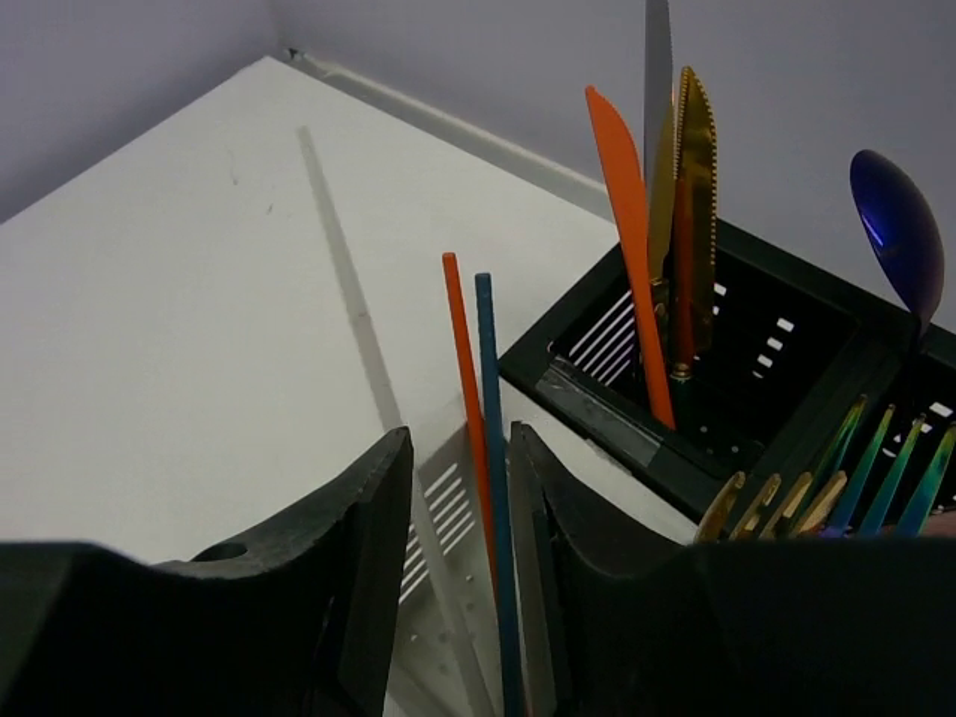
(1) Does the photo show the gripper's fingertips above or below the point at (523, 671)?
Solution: Above.
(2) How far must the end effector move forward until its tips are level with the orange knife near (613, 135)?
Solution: 10.6 centimeters.
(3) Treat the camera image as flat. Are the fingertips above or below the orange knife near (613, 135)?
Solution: Below.
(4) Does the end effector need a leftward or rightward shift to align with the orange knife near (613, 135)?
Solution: Right.
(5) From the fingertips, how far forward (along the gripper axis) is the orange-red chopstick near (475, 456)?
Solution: 2.0 centimeters.
